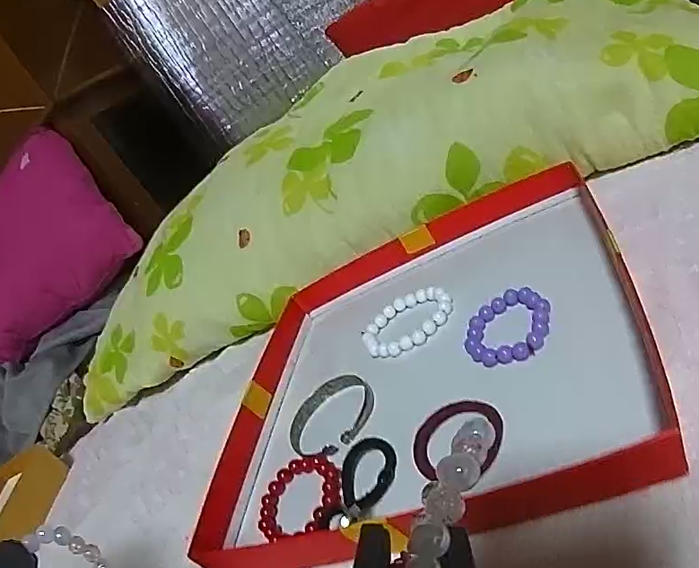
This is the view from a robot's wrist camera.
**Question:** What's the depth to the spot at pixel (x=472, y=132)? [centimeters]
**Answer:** 41.8 centimeters or so.

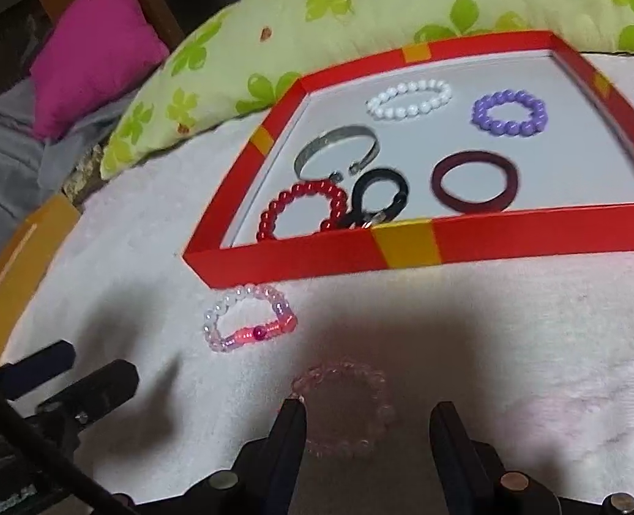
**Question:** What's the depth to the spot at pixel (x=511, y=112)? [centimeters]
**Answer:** 22.2 centimeters or so.

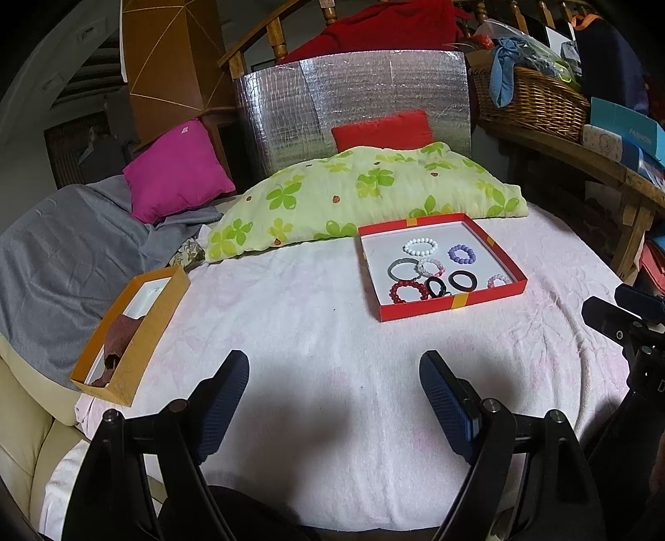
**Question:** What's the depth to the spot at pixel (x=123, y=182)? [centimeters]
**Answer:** 70.6 centimeters or so.

